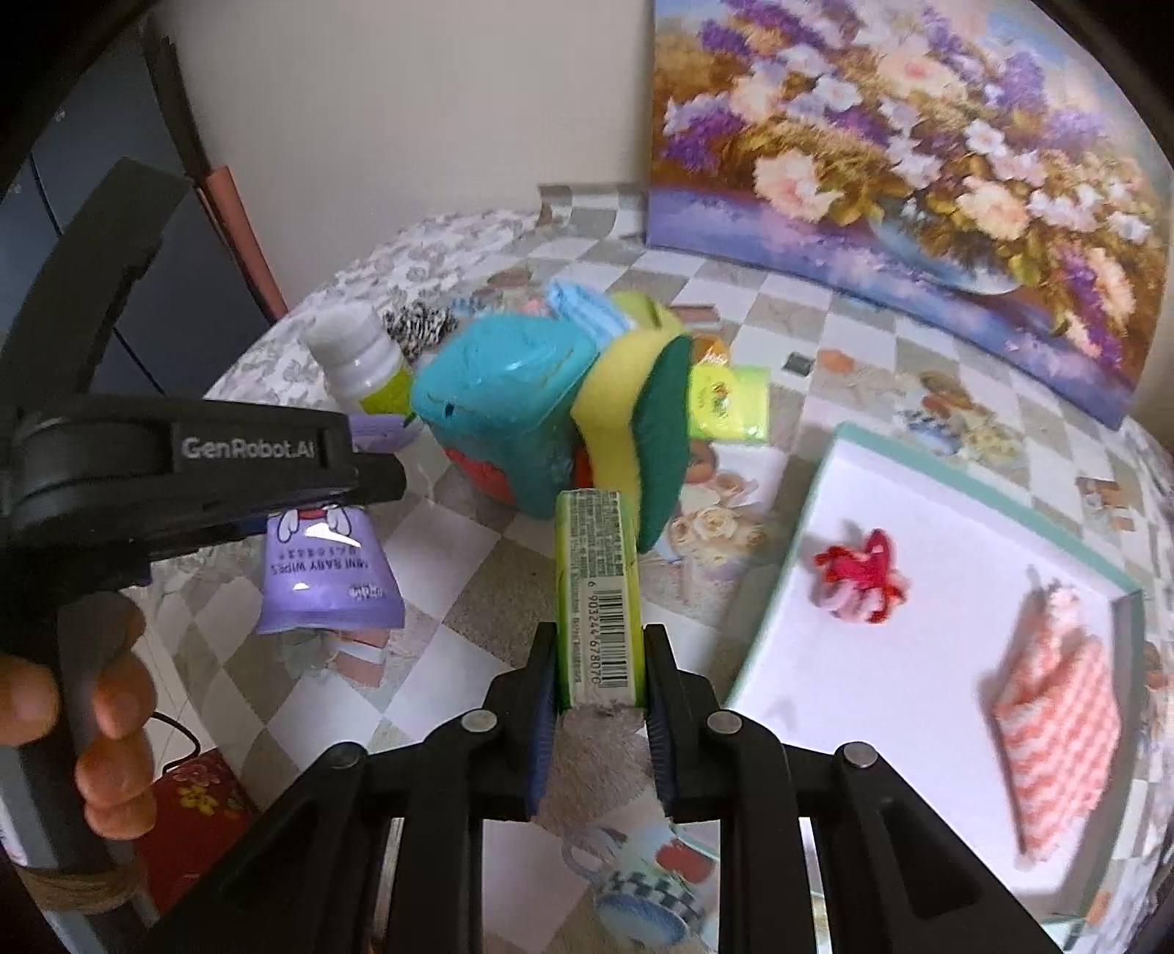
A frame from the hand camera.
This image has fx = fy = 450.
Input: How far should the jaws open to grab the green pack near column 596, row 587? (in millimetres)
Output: 20 millimetres.
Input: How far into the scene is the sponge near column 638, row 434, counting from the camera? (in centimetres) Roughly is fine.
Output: 17 centimetres.
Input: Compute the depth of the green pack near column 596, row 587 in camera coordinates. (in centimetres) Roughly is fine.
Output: 11 centimetres.
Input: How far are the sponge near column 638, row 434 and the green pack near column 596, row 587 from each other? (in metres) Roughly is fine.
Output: 0.08 metres.
